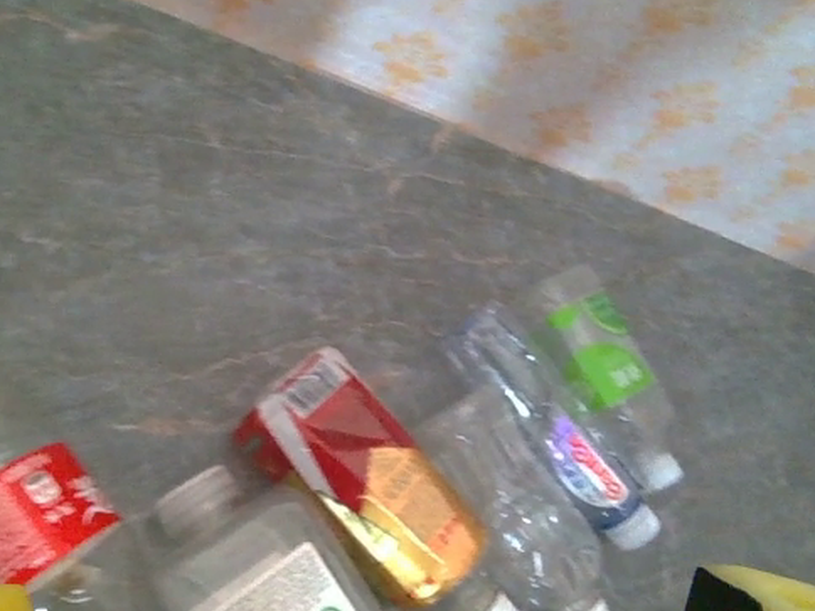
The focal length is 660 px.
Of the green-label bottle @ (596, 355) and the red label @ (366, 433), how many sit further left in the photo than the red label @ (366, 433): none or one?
none
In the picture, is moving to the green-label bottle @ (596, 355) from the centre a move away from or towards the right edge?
towards
